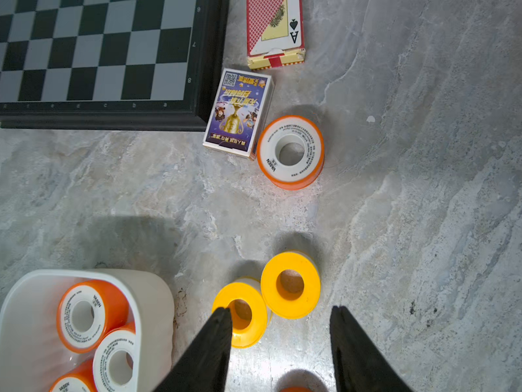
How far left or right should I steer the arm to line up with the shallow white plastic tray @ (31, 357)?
Best guess: 0.264 m to the left.

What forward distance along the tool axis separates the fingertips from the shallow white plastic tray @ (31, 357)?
0.074 m.

